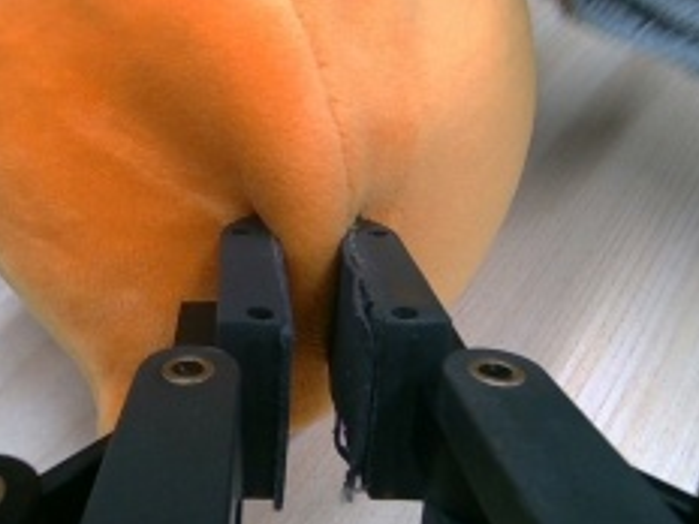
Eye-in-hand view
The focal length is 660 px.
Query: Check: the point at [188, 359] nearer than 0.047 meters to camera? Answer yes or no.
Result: no
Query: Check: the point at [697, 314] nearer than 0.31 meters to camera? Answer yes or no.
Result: yes
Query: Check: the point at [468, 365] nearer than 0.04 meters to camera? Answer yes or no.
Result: no
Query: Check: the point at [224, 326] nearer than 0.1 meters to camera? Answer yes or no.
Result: yes
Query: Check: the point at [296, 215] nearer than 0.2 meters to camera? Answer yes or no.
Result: yes
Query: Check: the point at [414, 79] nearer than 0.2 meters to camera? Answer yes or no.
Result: yes
